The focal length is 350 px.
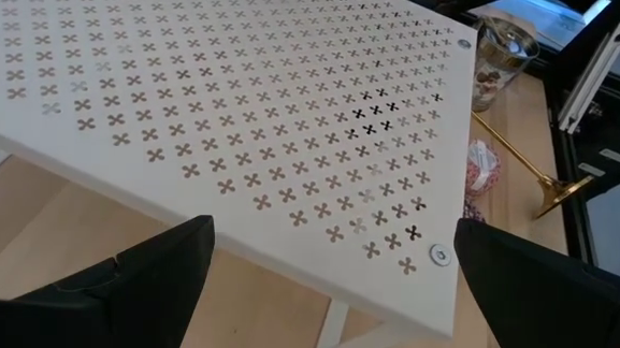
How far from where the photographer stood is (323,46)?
0.213 meters

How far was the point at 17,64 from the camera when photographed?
0.505ft

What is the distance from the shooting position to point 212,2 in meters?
0.211

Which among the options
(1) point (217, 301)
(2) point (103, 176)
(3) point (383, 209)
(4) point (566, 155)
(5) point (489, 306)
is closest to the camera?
(5) point (489, 306)

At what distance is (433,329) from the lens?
0.445 feet

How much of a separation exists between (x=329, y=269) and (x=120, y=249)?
0.202 meters

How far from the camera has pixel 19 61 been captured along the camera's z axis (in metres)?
0.155

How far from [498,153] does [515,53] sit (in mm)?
119

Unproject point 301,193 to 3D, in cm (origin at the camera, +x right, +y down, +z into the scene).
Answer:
(-0.4, 0.9, 15.2)

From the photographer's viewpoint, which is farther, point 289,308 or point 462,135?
point 289,308

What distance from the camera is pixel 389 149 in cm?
17.9

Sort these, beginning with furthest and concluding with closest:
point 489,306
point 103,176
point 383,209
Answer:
1. point 383,209
2. point 103,176
3. point 489,306

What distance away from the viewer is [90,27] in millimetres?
176

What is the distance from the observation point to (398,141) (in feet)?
0.602

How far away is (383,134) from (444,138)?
3.7 centimetres

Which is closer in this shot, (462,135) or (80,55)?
(80,55)

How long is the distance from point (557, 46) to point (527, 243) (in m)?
0.669

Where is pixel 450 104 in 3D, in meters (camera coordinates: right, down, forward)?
(0.085, -0.042, 0.211)

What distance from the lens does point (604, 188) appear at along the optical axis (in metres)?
0.661

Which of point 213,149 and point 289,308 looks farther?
point 289,308

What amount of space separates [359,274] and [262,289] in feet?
0.526

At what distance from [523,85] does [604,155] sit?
0.703ft

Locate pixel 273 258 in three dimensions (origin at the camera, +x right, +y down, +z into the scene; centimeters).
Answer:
(-1.4, 3.3, 13.5)
